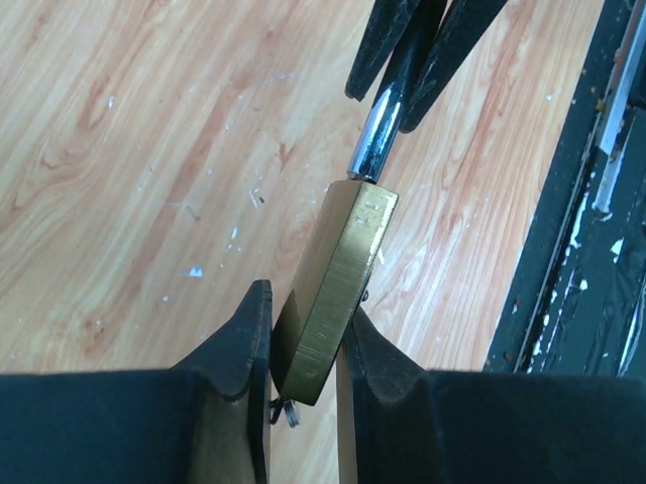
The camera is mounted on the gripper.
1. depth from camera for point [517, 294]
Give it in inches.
13.4
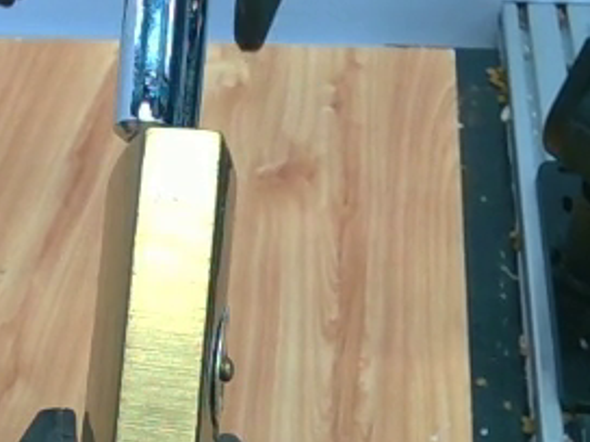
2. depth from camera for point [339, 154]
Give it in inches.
25.9
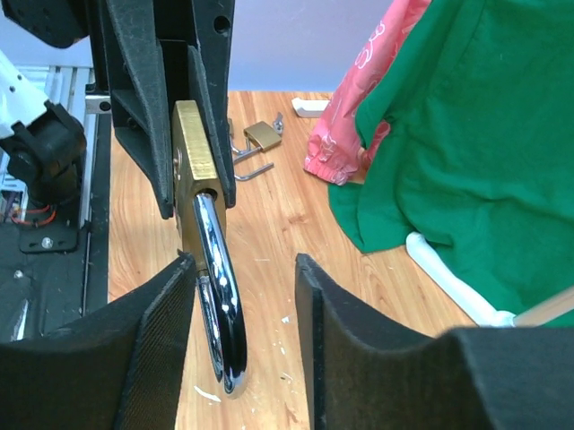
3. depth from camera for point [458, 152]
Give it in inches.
20.5
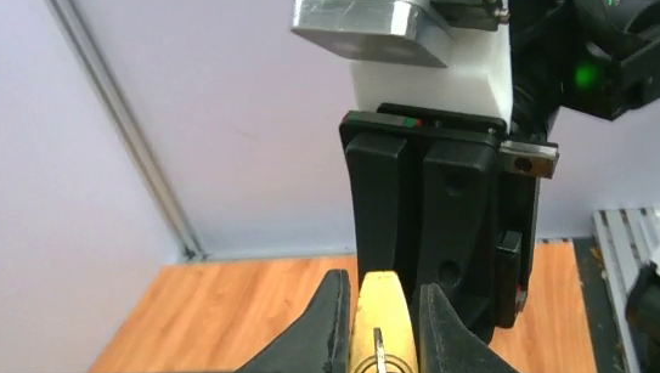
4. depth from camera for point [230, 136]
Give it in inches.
34.6
